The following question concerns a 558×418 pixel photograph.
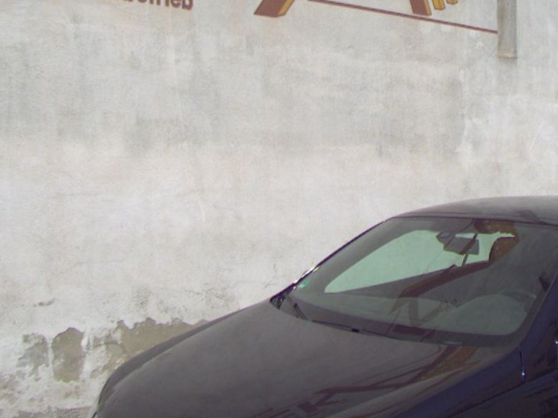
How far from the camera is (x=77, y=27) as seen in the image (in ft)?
12.2

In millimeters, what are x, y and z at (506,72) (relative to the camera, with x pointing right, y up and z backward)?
(1697, 977, -5578)

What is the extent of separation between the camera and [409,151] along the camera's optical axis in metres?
4.99

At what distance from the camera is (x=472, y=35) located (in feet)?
17.6

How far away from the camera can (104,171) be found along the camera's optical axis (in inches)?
149

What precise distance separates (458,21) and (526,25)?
78cm

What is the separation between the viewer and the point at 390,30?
4.90 m

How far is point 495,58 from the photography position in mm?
5502

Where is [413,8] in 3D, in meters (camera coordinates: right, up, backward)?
(0.90, 1.29, -5.00)

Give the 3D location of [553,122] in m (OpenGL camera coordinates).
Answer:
(2.17, 0.66, -5.90)

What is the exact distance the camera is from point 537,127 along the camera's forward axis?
5798mm

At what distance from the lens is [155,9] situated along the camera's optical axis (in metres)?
3.96

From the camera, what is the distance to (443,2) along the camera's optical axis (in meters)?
5.15
